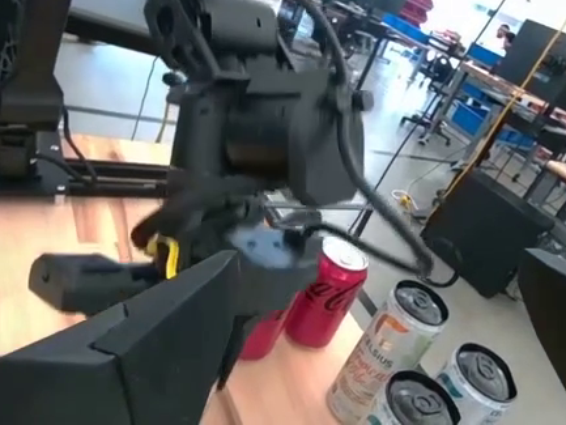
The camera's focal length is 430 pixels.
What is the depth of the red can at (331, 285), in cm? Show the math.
Physical span ≈ 12.5 cm
Opposite edges: (304, 345), (351, 245)
Span in the image = √((351 − 304)² + (345 − 245)²) = 110 px
Depth = focal length × physical span / span in the image = 430 × 12.5 / 110 = 48.9 cm
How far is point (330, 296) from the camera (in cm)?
44.4
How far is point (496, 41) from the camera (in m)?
4.883
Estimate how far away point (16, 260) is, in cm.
47.7
